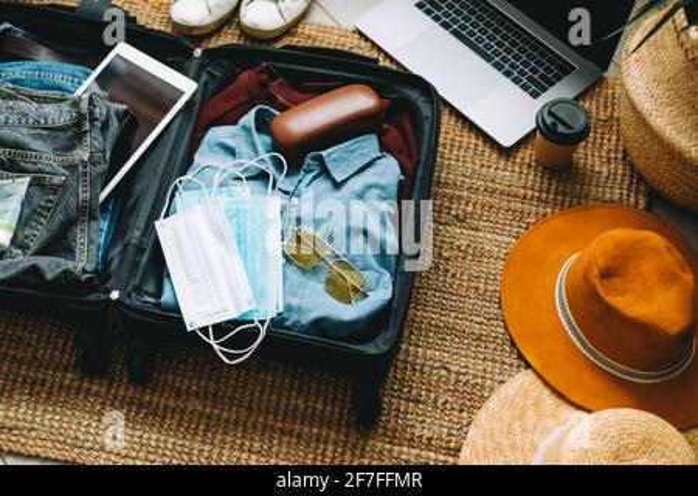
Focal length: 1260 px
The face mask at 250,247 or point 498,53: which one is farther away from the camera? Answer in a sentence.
Between the face mask at 250,247 and point 498,53, the greater distance from the camera belongs to point 498,53.
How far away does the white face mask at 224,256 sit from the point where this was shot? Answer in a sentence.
The white face mask at 224,256 sits 1.8 m from the camera.
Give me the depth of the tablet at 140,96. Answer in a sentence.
The z-distance from the camera to the tablet at 140,96 is 1.9 m.
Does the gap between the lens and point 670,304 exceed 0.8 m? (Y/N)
Y.
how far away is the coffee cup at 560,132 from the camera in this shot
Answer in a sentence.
The coffee cup at 560,132 sits 2.0 m from the camera.
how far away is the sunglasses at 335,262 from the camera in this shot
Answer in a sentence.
The scene depth at the sunglasses at 335,262 is 1.8 m.
